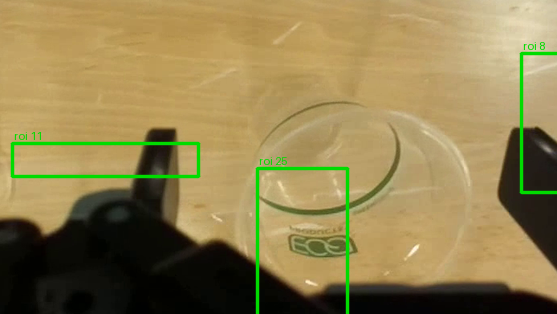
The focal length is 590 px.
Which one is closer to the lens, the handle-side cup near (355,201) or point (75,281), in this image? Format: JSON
{"result": "point (75,281)"}
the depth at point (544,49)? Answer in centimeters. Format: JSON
{"result_cm": 33.8}
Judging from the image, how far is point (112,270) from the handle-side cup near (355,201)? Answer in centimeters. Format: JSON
{"result_cm": 26.8}
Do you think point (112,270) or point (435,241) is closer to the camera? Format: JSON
{"result": "point (112,270)"}
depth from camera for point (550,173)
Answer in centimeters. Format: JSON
{"result_cm": 14.2}
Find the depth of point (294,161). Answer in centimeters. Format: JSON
{"result_cm": 34.0}
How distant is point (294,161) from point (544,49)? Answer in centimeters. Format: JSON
{"result_cm": 15.4}
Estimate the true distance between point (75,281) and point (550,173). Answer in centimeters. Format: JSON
{"result_cm": 10.8}
